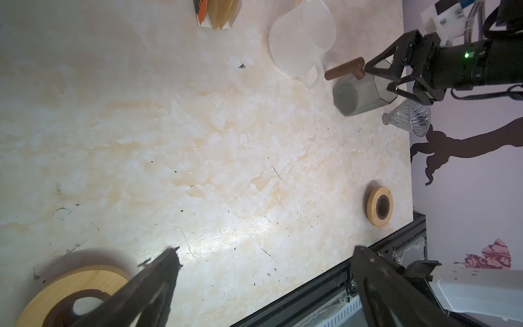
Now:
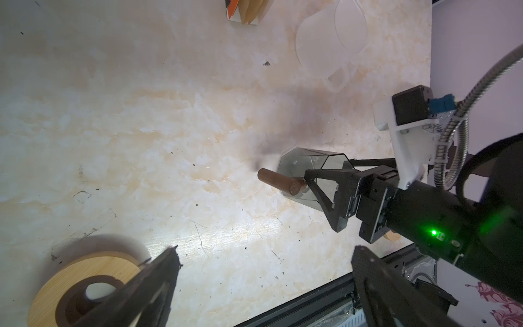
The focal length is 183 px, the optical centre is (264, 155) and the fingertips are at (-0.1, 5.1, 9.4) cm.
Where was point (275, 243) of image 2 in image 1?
[265, 241]
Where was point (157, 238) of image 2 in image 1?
[143, 247]
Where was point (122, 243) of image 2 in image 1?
[107, 256]
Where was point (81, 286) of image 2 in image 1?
[67, 303]
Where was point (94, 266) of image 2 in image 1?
[78, 281]
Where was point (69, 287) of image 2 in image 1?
[54, 304]
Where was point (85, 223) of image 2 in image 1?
[66, 239]
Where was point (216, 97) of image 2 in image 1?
[193, 103]
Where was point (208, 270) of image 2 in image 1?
[198, 274]
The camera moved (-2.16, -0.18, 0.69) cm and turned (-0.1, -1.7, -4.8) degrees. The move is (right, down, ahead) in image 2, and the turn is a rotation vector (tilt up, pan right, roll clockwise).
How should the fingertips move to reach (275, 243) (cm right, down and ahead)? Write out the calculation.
In image 1: (265, 241)
Lens distortion: small
Without the rotation = (265, 241) rotated by (0.1, 1.7, 4.8) degrees = (263, 241)
Disparity in x = 263 − 275 = -12 px
Pixels from centre = 263 − 264 = -1 px
Depth = (focal length × move right − pixels from centre × move ahead) / disparity = (183 × (-2.16) − (-1) × 0.69) / (-12) = (-395.28 − (-0.69)) / (-12) = -394.59 / (-12) = 32.9 cm
Right of the camera ≈ 2.0 cm
Down from the camera ≈ 14.8 cm
From the fingertips = (right, down, depth) − fingertips = (2.0, 14.8, 32.9) − (-0.1, 5.1, 9.4) = (2.1, 9.7, 23.5) cm
Would closing now pinch that exact spot? no
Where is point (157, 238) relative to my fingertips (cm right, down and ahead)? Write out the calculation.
In image 1: (143, 247)
Lens distortion: small
Without the rotation = (143, 247) rotated by (0.1, 1.7, 4.8) degrees = (144, 235)
Disparity in x = 144 − 157 = -13 px
Pixels from centre = 144 − 264 = -120 px
Depth = (focal length × move right − pixels from centre × move ahead) / disparity = (183 × (-2.16) − (-120) × 0.69) / (-13) = (-395.28 − (-82.8)) / (-13) = -312.48 / (-13) = 24.0 cm
Right of the camera ≈ -14.2 cm
Down from the camera ≈ 10.2 cm
From the fingertips = (right, down, depth) − fingertips = (-14.2, 10.2, 24.0) − (-0.1, 5.1, 9.4) = (-14.1, 5.1, 14.6) cm
Would closing now pinch that exact spot? no
